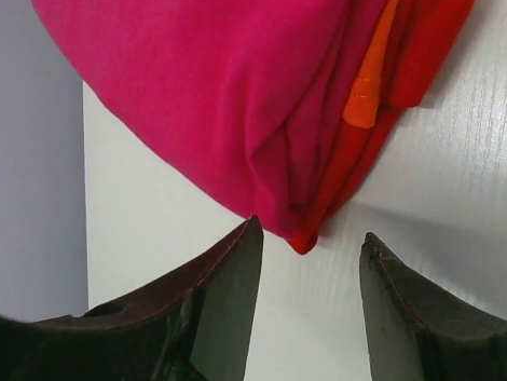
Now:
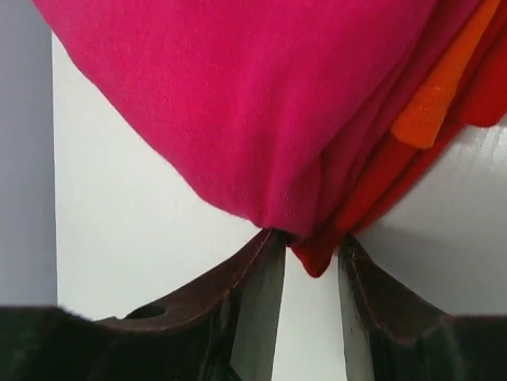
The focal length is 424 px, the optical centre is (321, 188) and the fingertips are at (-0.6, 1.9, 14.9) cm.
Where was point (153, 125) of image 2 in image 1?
[163, 140]
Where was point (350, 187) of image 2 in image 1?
[322, 169]
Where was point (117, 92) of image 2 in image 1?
[135, 119]
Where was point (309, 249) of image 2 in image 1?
[299, 234]
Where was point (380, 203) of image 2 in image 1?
[349, 182]
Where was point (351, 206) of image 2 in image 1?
[326, 187]
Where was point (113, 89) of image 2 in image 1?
[132, 117]
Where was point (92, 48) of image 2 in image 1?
[116, 88]
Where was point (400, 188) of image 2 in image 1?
[362, 169]
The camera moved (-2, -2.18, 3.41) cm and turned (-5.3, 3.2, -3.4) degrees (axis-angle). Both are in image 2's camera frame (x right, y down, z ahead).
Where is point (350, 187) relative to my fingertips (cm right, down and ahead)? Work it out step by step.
Match in image 1: (322, 169)
Lens distortion: small
Without the rotation = (322, 169) rotated by (5.3, -3.2, 3.4) degrees = (301, 129)
Disparity in y = 129 − 187 = -58 px
Pixels from centre = 129 − 188 = -59 px
Depth = (focal length × move down − pixels from centre × move ahead) ÷ disparity = (424 × (-2.18) − (-59) × 3.41) ÷ (-58) = (-924.32 − (-201.19)) ÷ (-58) = -723.13 ÷ (-58) = 12.5 cm
Right of the camera = (x − centre x) × depth ÷ focal length = (350 − 321) × 12.5 ÷ 424 = 0.9 cm
Down from the camera = (y − centre y) × depth ÷ focal length = (187 − 188) × 12.5 ÷ 424 = 0.0 cm
Offset = (right, down, depth) − fingertips = (0.9, 0.0, 12.5) − (-0.6, 1.9, 14.9) = (1.5, -1.9, -2.4) cm
Between the fingers? no
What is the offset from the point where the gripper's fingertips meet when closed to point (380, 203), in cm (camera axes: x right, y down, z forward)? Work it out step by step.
Match in image 1: (349, 182)
Lens distortion: small
Without the rotation = (349, 182) rotated by (5.3, -3.2, 3.4) degrees = (327, 144)
Disparity in y = 144 − 203 = -59 px
Pixels from centre = 144 − 188 = -44 px
Depth = (focal length × move down − pixels from centre × move ahead) ÷ disparity = (424 × (-2.18) − (-44) × 3.41) ÷ (-59) = (-924.32 − (-150.04)) ÷ (-59) = -774.28 ÷ (-59) = 13.1 cm
Right of the camera = (x − centre x) × depth ÷ focal length = (380 − 321) × 13.1 ÷ 424 = 1.8 cm
Down from the camera = (y − centre y) × depth ÷ focal length = (203 − 188) × 13.1 ÷ 424 = 0.5 cm
Offset = (right, down, depth) − fingertips = (1.8, 0.5, 13.1) − (-0.6, 1.9, 14.9) = (2.4, -1.4, -1.8) cm
Between the fingers? no
